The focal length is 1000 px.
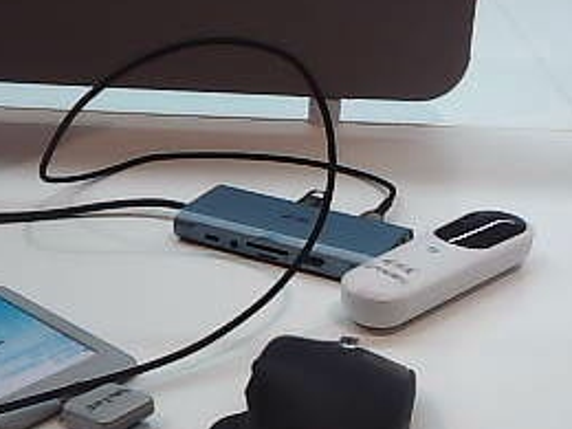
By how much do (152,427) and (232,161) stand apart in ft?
0.99

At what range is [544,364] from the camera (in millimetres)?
447

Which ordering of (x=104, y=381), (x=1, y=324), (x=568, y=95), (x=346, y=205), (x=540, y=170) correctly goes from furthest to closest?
(x=568, y=95) > (x=540, y=170) > (x=346, y=205) > (x=1, y=324) > (x=104, y=381)

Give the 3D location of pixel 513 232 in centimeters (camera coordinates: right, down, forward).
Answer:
(12.0, 0.9, 52.6)

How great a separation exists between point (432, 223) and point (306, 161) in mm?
120

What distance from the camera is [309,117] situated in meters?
0.75

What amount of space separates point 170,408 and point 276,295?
11.0cm

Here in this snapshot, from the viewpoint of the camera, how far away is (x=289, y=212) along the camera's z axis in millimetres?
560

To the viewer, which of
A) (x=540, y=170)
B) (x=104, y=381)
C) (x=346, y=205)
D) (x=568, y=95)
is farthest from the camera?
(x=568, y=95)

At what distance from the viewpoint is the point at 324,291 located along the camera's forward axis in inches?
19.99

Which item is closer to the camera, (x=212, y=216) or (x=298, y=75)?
(x=212, y=216)

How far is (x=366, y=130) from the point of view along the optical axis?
0.74 metres

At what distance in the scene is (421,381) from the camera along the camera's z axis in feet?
1.41

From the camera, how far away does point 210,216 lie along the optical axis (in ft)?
1.80

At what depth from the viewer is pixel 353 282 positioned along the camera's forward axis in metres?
0.47

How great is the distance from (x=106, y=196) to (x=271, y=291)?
0.17 m

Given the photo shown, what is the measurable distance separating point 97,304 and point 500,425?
203mm

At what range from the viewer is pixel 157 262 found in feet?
1.74

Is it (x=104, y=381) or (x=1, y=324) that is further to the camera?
(x=1, y=324)

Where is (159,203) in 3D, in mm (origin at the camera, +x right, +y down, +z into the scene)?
(-75, -6, 595)

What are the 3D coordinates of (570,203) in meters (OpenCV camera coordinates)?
(0.180, -0.007, 0.627)

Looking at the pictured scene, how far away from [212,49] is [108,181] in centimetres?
14.5

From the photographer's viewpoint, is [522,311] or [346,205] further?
[346,205]
